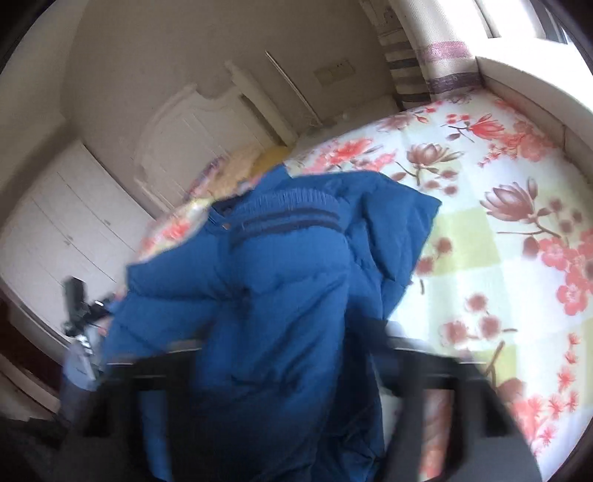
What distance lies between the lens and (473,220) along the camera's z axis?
14.8 cm

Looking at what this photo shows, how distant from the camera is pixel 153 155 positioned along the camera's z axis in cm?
144.5

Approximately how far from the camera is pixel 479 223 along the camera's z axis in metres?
0.142

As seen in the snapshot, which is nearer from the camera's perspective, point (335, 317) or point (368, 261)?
point (335, 317)

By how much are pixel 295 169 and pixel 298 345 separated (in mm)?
359

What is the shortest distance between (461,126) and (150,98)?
1.717 meters

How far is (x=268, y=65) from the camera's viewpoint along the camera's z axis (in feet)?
2.852

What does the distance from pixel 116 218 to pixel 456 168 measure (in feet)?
8.572

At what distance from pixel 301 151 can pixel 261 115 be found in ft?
1.247

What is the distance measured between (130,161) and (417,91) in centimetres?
219.2

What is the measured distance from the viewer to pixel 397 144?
27.9 centimetres

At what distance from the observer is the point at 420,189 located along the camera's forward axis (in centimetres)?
21.0

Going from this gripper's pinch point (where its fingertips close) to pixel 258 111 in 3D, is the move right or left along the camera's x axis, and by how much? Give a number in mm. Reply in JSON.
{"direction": "left", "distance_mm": 204}

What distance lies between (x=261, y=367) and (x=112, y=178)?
2.714 m

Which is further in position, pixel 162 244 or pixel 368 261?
pixel 162 244

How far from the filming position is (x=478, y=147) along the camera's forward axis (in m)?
0.180

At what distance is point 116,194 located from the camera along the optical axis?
1.841 metres

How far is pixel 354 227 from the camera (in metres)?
0.176

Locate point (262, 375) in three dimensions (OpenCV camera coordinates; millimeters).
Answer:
(-18, 70, 108)

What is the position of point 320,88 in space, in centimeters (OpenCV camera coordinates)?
(11.4, -76.2, 92.3)

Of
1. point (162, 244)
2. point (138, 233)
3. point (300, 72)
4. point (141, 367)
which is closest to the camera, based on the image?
point (141, 367)

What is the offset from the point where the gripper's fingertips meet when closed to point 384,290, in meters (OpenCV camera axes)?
(0.061, -0.004, 0.024)

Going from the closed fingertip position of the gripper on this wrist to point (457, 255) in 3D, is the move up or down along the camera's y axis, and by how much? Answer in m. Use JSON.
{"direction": "up", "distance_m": 0.029}

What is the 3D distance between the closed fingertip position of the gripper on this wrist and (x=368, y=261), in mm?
63

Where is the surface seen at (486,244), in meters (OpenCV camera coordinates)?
(0.143, -0.001, 0.129)

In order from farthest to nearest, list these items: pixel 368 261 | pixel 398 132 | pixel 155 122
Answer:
pixel 155 122
pixel 398 132
pixel 368 261

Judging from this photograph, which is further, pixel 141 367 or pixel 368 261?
pixel 368 261
